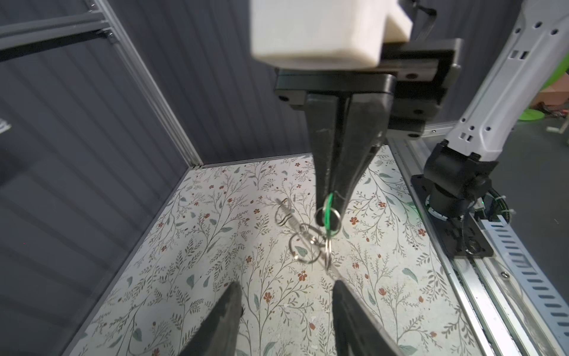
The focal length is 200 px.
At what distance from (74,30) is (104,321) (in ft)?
1.983

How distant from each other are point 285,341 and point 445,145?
16.00 inches

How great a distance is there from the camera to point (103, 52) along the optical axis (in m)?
0.529

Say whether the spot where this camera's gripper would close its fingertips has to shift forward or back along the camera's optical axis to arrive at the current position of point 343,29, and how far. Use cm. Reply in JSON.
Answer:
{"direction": "back", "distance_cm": 4.8}

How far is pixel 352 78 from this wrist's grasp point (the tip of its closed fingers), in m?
0.109

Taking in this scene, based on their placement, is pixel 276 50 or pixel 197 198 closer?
pixel 276 50

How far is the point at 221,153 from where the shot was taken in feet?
2.624

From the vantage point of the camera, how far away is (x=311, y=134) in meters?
0.125

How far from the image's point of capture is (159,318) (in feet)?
1.307

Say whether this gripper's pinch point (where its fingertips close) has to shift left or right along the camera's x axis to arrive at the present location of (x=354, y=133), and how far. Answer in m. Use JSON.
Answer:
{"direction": "right", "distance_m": 0.040}

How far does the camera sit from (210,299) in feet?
1.319

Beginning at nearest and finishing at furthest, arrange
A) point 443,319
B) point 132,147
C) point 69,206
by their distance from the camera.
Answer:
point 443,319
point 69,206
point 132,147

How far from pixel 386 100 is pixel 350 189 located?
5.0cm

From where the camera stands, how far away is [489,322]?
289mm

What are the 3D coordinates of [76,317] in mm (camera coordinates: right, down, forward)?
(-459, 287, 438)

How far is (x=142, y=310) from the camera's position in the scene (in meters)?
0.418

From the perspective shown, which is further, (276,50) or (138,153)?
(138,153)

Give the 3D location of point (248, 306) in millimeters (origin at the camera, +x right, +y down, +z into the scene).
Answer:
(-68, 226, 377)

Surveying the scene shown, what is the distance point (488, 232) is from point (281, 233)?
1.317 ft

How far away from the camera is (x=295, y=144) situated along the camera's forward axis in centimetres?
72.9

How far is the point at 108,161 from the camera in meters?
0.525

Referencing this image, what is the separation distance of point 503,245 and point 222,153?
2.647 ft

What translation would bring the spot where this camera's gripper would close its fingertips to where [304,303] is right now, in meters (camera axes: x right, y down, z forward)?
(0.036, 0.160, 0.265)

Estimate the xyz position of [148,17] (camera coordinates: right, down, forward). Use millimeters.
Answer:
(-362, -398, 529)

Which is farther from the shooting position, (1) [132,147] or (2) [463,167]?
(1) [132,147]

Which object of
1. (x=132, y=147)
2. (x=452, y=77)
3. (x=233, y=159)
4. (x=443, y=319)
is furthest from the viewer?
(x=233, y=159)

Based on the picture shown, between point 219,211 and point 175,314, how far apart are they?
244 millimetres
